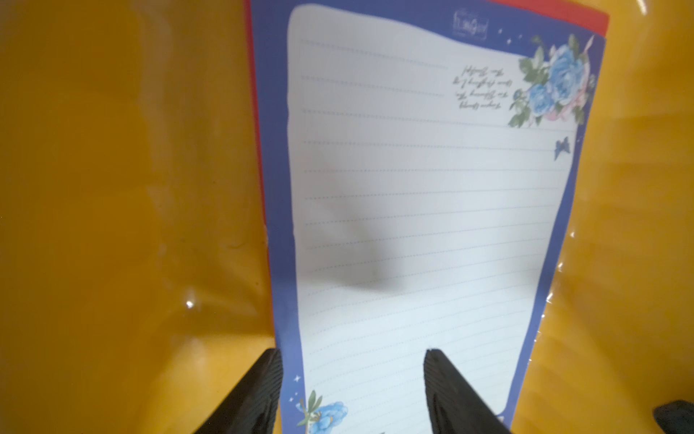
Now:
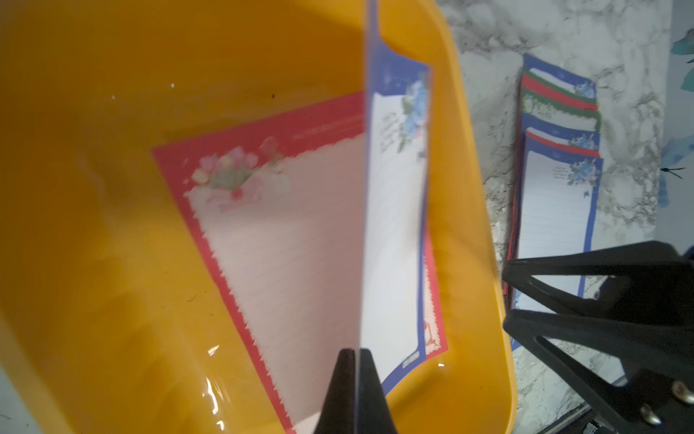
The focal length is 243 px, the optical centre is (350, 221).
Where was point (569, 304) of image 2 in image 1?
moved
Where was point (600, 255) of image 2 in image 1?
moved
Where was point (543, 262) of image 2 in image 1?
moved
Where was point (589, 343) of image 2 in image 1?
moved
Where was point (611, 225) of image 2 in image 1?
out of view
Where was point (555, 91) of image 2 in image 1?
out of view
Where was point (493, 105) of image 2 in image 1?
out of view
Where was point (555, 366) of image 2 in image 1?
moved
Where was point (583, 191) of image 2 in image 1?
out of view
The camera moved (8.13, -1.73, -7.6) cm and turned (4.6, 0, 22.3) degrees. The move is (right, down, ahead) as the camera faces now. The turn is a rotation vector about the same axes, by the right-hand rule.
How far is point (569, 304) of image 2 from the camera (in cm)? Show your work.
Match in image 1: it moved, so can't triangulate
Estimated depth ≈ 15.8 cm
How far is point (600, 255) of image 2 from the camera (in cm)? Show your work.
Match in image 1: it moved, so can't triangulate
Estimated depth ≈ 13.4 cm
